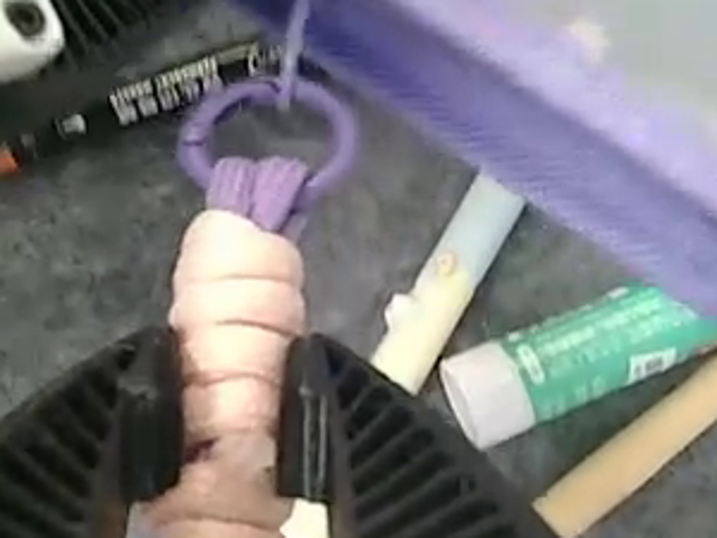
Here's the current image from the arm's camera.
How do the surface at x=345, y=524 and the surface at x=589, y=347 compare, which is closer to the camera? The surface at x=345, y=524.
